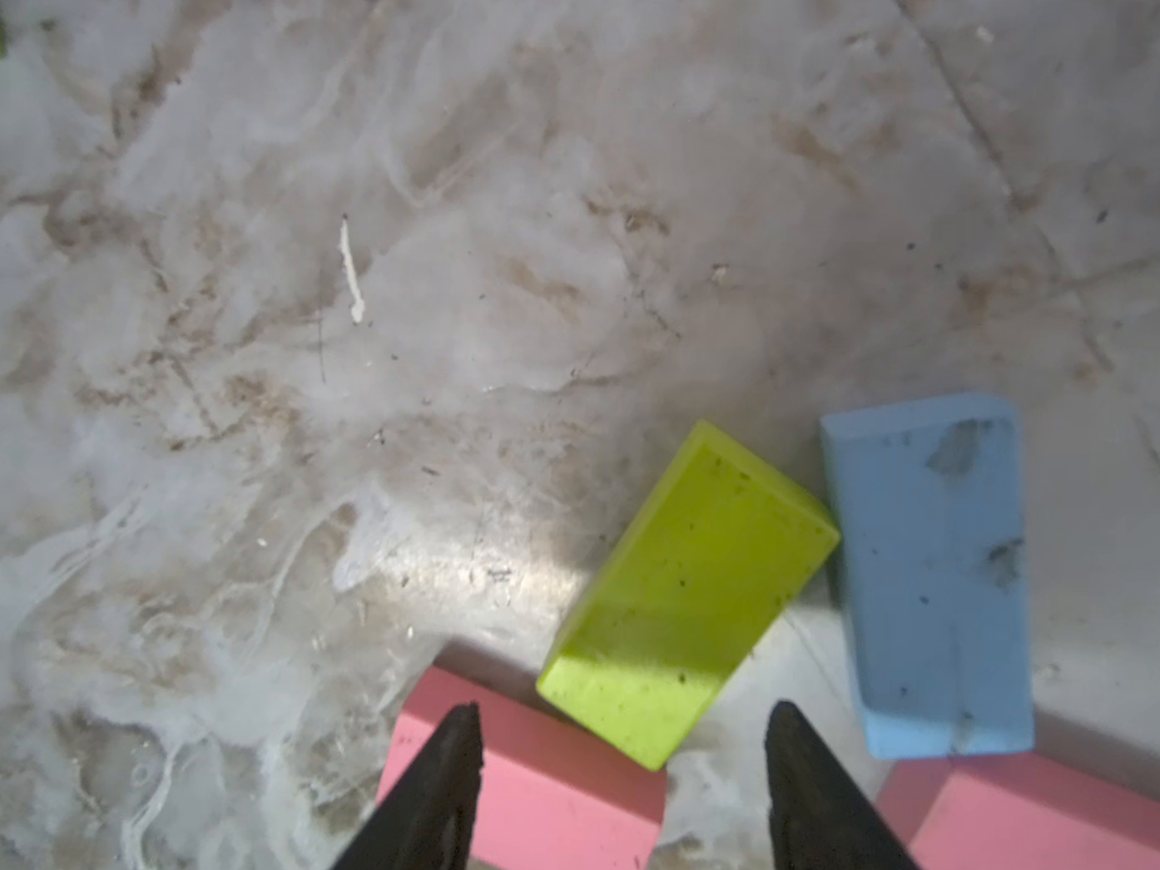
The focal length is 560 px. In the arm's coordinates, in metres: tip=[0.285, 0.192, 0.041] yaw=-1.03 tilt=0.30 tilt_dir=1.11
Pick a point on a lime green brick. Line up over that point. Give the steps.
Lime green brick: at (690, 590)
Going straight down, the gripper lands at: (641, 677)
Offset right in the image: about 0.009 m
Offset up in the image: about 0.018 m
Image right, in the arm's axes = (cos(yaw), sin(yaw)) = (cos(-1.03), sin(-1.03)) = (0.515, -0.857)
Image up, in the arm's axes = (-sin(yaw), cos(yaw)) = (0.857, 0.515)
Move = offset right * image right + offset up * image up = 0.009 * (0.515, -0.857) + 0.018 * (0.857, 0.515) = (0.020, 0.002) m
Target = tip + move = (0.285, 0.192) + (0.020, 0.002) = (0.305, 0.194) m
Length of the move = sqrt(0.020^2 + 0.002^2) = 0.02010 m
Lined up before the move (within 0.02 m)? 0.02010 >= 0.02, so no
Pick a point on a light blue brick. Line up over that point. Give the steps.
Light blue brick: at (930, 580)
Going straight down, the gripper lands at: (641, 677)
Offset right in the image: about 0.050 m
Offset up in the image: about 0.023 m
Image right, in the arm's axes = (cos(yaw), sin(yaw)) = (cos(-1.03), sin(-1.03)) = (0.515, -0.857)
Image up, in the arm's axes = (-sin(yaw), cos(yaw)) = (0.857, 0.515)
Move = offset right * image right + offset up * image up = 0.050 * (0.515, -0.857) + 0.023 * (0.857, 0.515) = (0.045, -0.031) m
Target = tip + move = (0.285, 0.192) + (0.045, -0.031) = (0.330, 0.161) m
Length of the move = sqrt(0.045^2 + (-0.031)^2) = 0.055 m
Lined up before the move (within 0.02 m)? 0.055 >= 0.02, so no
